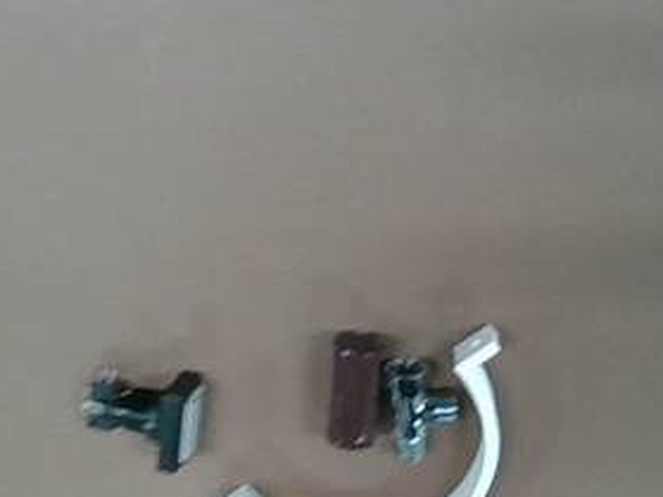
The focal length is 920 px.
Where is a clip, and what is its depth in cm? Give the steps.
Position in the image: (155, 412)
Edges: (86, 422), (203, 422)
Size in the image = 203 - 86 = 117 px
Actual size ~ 6.5 cm
Distance = focal length * actual size / size in the image = 920 * 6.5 / 117 = 51.1 cm
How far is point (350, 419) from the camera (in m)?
0.509
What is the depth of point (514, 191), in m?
0.481
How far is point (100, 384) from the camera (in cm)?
51.8
